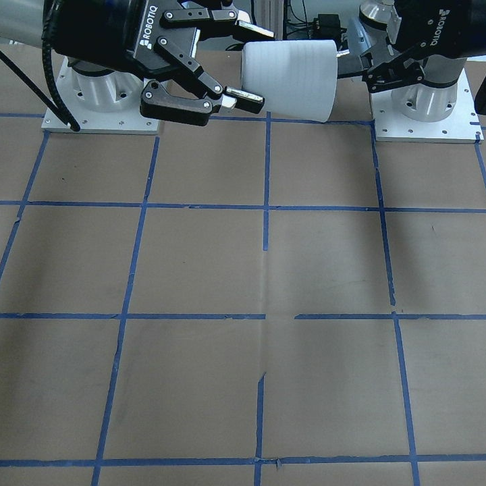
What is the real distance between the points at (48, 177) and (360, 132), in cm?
68.2
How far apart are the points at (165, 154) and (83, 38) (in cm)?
66.4
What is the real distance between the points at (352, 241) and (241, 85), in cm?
55.0
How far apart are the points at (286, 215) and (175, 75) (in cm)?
54.8
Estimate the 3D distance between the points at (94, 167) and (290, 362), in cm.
59.0
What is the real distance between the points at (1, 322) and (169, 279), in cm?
29.5
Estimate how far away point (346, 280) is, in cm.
89.7
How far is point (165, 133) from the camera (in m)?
1.050
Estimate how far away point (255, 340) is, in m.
0.831
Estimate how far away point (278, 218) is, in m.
0.954
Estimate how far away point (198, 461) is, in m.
0.728
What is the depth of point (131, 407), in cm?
76.7
